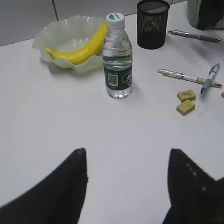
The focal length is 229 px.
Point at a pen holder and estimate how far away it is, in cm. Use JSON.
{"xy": [152, 25], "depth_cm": 56.9}
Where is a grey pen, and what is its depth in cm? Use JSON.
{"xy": [194, 35], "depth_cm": 64.8}
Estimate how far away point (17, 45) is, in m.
0.647
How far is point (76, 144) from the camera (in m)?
0.415
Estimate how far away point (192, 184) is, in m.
0.085
